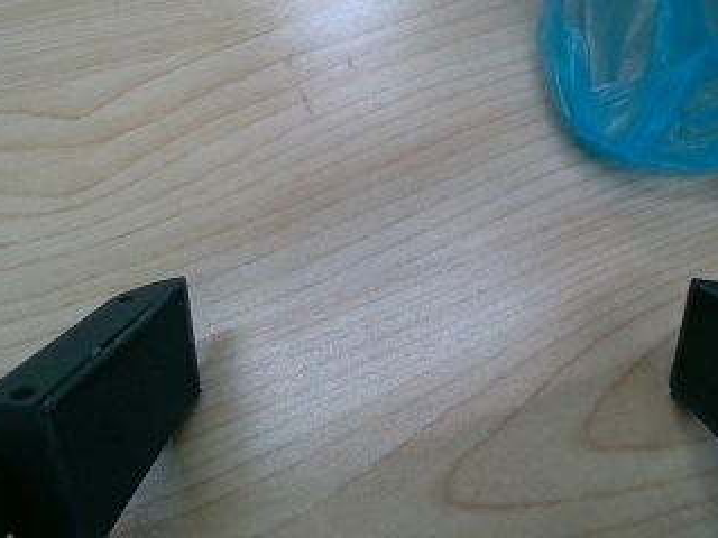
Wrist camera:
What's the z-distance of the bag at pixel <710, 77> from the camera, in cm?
11.7
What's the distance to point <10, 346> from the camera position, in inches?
4.1
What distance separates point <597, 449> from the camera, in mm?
88
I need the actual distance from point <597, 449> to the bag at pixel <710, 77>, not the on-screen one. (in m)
0.098
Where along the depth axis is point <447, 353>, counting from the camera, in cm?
9.8
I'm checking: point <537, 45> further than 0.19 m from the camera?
Nope.
